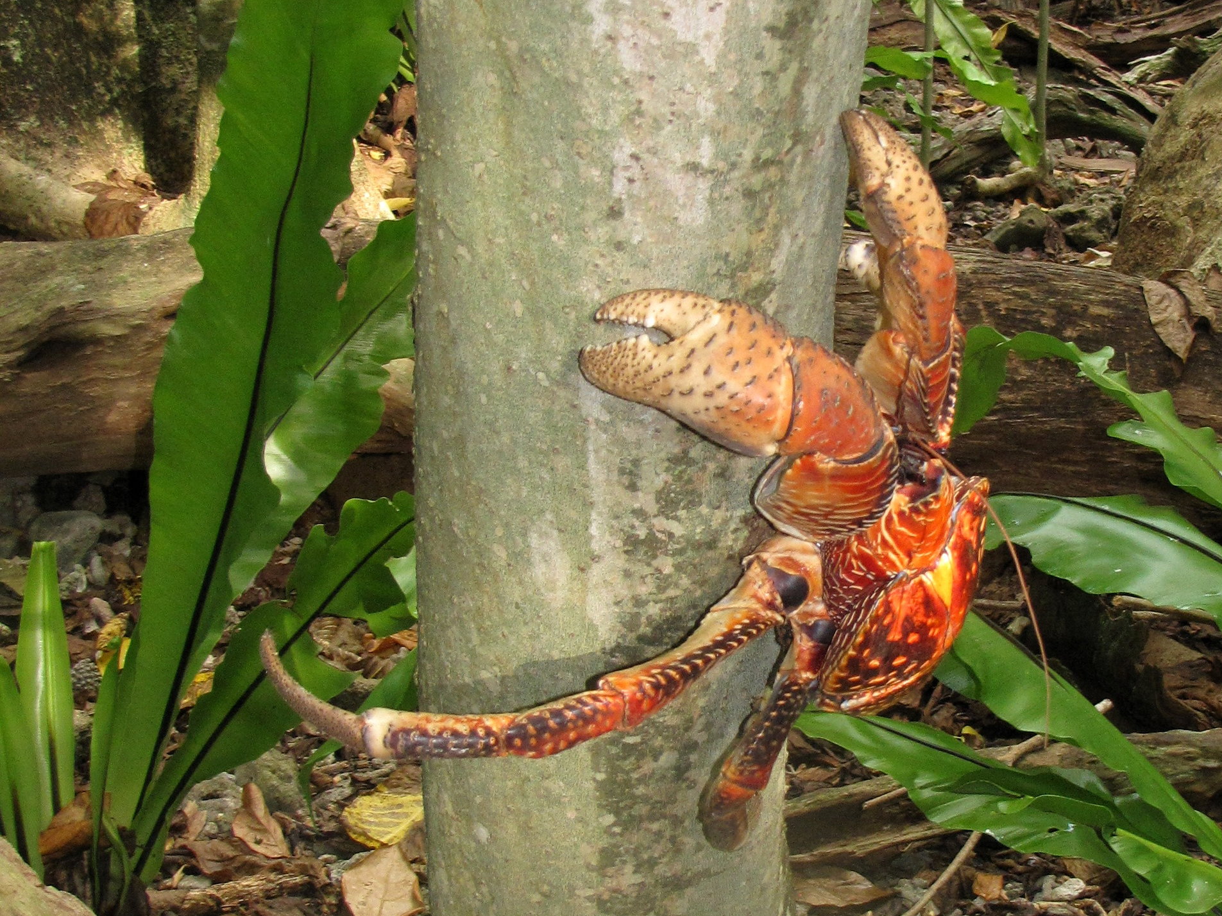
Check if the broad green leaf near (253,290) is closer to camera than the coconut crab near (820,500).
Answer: no
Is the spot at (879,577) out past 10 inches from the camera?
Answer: yes
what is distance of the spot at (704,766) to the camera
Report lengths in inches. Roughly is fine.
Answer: approximately 28 inches
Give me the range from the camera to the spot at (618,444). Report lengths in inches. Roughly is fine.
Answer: approximately 25 inches
